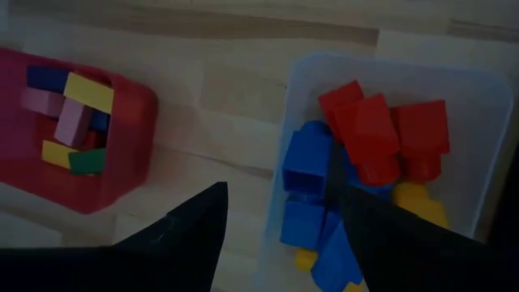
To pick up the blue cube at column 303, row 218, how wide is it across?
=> 2.9 centimetres.
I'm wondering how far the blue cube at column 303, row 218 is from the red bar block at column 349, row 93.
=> 10.3 centimetres.
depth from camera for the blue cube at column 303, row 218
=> 21.0 centimetres.
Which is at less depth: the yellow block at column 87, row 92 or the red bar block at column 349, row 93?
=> The red bar block.
